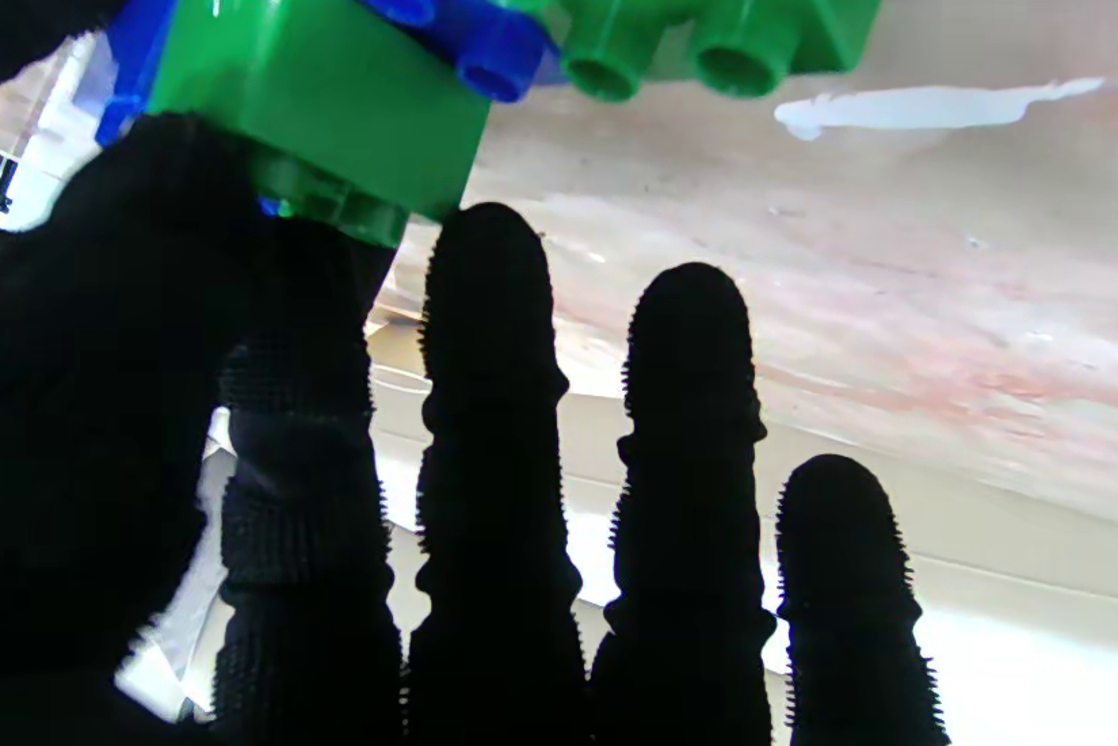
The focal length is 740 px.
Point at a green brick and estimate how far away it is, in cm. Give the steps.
Location: (347, 126)
Endpoints: (176, 10), (459, 201)
Apparent size = √((459 - 176)² + (201 - 10)²) = 341 px
Real size ≈ 4.6 cm
Distance from the camera = focal length · real size / apparent size = 740 · 4.6 / 341 = 10.0 cm
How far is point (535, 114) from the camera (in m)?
0.16
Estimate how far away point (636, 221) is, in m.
0.20
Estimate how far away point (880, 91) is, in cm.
10.8
